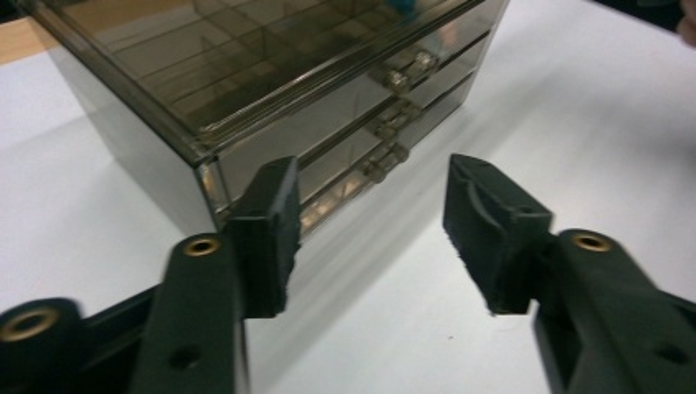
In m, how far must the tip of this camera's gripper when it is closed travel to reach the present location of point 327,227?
0.117

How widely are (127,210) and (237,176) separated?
0.407 feet

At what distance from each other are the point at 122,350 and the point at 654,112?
1.433ft

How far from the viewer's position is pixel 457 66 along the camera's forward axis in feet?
0.784

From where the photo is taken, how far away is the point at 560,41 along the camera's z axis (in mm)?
393

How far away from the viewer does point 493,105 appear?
31.4 centimetres

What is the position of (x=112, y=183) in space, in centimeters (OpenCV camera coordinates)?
(-14.8, -0.9, 22.2)

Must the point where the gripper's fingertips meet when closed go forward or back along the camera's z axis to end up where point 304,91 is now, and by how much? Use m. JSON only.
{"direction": "forward", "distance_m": 0.027}

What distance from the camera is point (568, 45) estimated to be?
0.390 meters

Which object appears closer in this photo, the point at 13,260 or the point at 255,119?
the point at 255,119

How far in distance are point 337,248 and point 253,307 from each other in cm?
13.3

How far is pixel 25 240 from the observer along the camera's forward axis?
0.195 metres

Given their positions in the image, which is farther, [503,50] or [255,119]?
[503,50]

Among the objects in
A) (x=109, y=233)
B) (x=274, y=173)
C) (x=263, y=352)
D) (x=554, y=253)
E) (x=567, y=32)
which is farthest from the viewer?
(x=567, y=32)

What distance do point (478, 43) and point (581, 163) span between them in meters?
0.131

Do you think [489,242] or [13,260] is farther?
[13,260]

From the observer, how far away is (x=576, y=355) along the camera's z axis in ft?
0.218

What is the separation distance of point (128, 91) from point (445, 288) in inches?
7.14

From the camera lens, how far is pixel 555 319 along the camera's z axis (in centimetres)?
7.2

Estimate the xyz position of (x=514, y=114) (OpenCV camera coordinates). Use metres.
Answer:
(0.145, -0.073, 0.310)

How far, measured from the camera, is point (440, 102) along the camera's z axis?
0.259 meters

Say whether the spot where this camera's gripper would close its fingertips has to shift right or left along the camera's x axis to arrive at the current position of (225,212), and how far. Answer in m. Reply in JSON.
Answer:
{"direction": "left", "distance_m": 0.048}

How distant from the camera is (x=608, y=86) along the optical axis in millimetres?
350

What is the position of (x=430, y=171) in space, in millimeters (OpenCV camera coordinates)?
(60, -19, 259)

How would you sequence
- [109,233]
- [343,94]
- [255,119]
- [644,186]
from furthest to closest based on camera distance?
[644,186], [109,233], [343,94], [255,119]

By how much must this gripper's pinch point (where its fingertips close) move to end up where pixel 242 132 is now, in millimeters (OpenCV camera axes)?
(-40, -17, 11)

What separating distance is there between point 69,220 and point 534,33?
0.464 metres
